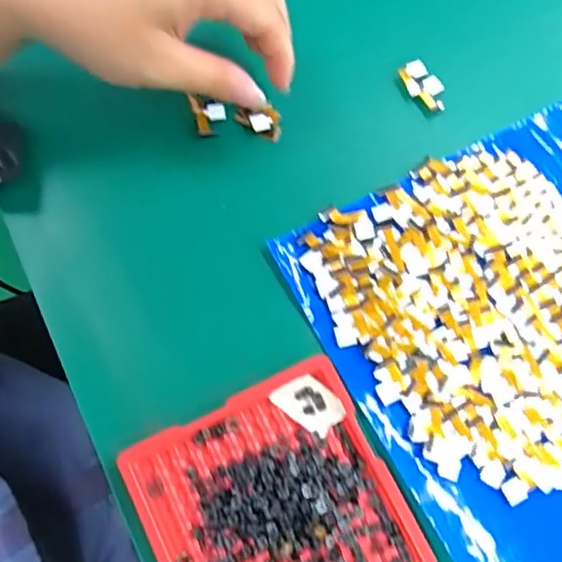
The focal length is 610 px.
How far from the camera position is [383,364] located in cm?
28.0

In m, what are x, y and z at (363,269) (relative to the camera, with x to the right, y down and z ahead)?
(0.039, -0.005, 0.292)

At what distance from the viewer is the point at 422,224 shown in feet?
1.00

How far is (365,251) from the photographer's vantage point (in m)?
0.30

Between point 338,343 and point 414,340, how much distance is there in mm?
35

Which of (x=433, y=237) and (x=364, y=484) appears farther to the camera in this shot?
(x=433, y=237)

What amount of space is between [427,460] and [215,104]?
0.661ft

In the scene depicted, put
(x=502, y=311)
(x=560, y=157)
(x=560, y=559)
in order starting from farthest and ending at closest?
1. (x=560, y=157)
2. (x=502, y=311)
3. (x=560, y=559)

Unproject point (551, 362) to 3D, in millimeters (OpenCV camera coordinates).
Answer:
(125, 38, 284)

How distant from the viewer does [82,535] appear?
0.33m

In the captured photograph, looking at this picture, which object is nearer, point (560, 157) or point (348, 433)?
point (348, 433)

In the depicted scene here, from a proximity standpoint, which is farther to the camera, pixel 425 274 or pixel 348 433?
pixel 425 274

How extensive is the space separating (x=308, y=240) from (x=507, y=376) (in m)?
0.11

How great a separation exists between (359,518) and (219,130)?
197mm

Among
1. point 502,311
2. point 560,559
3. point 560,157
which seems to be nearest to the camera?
point 560,559

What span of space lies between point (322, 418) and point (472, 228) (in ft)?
0.40

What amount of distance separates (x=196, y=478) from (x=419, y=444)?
0.10 metres

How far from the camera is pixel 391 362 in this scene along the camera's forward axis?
11.05 inches

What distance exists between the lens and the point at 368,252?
0.30 m

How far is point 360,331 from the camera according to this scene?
28.4cm

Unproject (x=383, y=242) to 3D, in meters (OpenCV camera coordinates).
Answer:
(0.050, -0.019, 0.299)

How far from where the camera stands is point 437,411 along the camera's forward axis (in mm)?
275

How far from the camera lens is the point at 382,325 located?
0.28 meters
